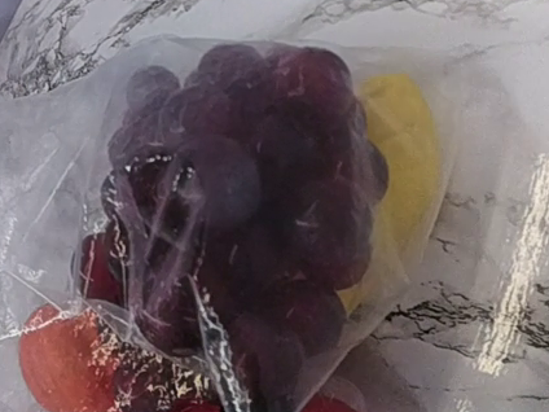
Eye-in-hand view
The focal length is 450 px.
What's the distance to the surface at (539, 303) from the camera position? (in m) 0.131
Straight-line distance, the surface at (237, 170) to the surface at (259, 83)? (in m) 0.027
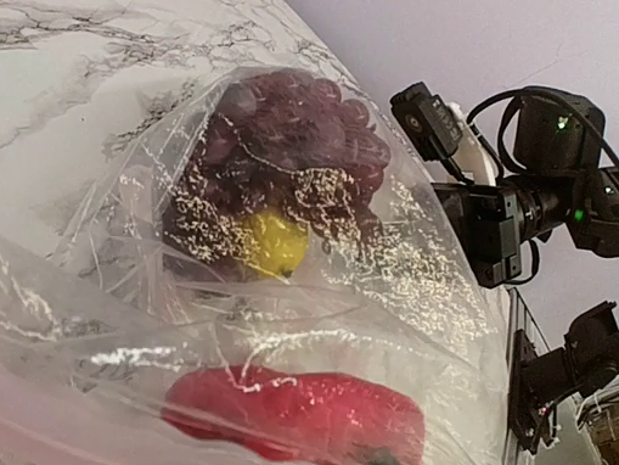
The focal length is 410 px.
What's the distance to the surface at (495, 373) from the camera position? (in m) 0.416
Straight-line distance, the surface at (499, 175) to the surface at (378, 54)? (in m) 0.419
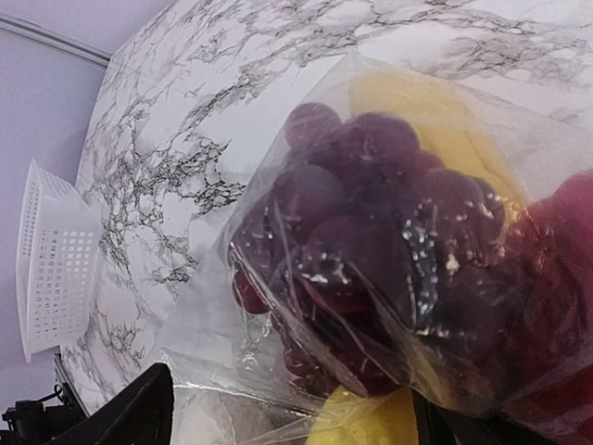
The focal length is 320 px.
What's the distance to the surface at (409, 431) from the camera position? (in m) 0.098
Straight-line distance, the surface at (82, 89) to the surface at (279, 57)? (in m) 0.654
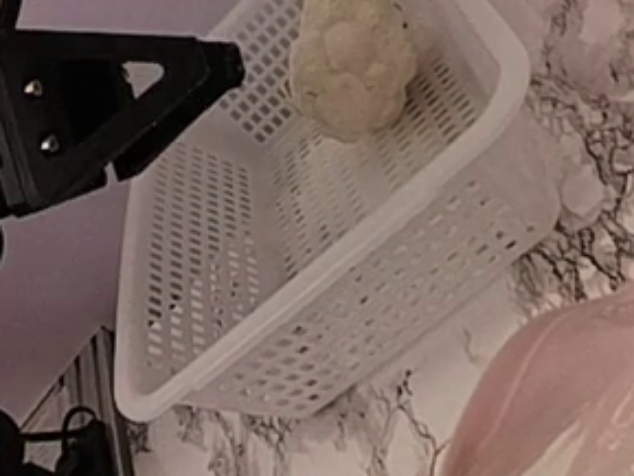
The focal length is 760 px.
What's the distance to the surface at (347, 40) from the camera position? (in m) 0.443
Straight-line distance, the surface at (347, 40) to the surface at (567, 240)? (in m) 0.180
